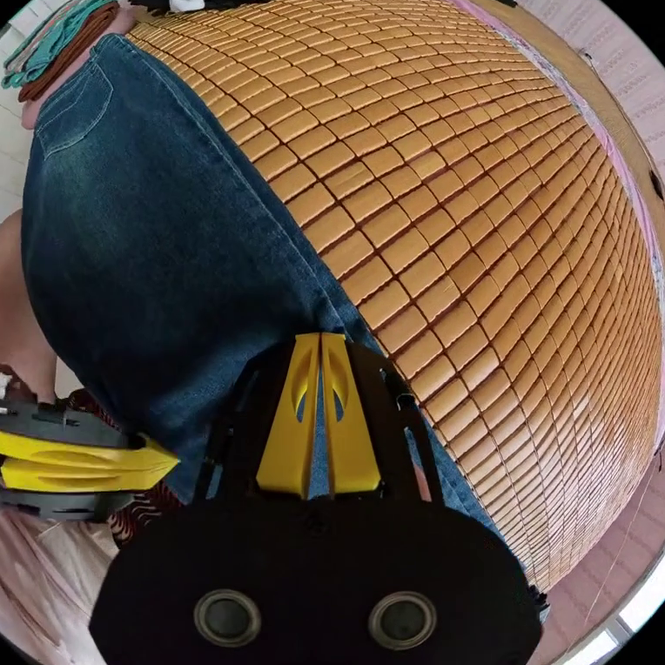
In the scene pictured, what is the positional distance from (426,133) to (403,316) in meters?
0.176

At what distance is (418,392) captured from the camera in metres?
0.184

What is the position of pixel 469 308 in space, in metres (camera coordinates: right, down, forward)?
(0.113, -0.020, 0.184)

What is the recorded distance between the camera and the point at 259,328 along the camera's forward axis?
16.5 cm

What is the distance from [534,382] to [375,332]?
6.89 inches

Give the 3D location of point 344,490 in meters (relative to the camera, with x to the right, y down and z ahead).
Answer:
(0.004, 0.043, 0.058)

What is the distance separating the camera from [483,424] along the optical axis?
189 millimetres

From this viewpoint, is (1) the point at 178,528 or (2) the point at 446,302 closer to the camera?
(1) the point at 178,528

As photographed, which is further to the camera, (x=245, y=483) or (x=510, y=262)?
(x=510, y=262)

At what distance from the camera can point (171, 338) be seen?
15.8 centimetres

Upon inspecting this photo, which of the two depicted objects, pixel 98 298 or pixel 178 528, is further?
pixel 98 298

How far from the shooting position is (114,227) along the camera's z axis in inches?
5.72

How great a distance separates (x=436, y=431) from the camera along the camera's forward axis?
186 mm

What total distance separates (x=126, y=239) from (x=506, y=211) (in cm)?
34.1

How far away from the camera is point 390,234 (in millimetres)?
176

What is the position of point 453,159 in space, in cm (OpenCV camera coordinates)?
(11.5, -16.0, 18.0)

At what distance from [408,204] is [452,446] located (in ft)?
0.674

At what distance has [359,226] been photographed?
17.3 cm

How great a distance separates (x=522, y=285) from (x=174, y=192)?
313 mm

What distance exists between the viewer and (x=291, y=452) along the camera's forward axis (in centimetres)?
6.7

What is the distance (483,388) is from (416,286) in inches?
4.20
